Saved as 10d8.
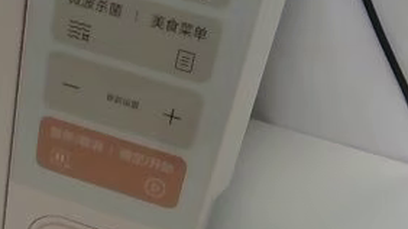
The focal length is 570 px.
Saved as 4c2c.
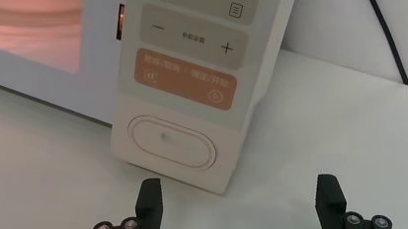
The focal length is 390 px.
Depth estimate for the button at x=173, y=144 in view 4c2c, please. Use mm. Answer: about 241 mm
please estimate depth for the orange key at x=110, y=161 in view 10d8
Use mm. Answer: about 219 mm
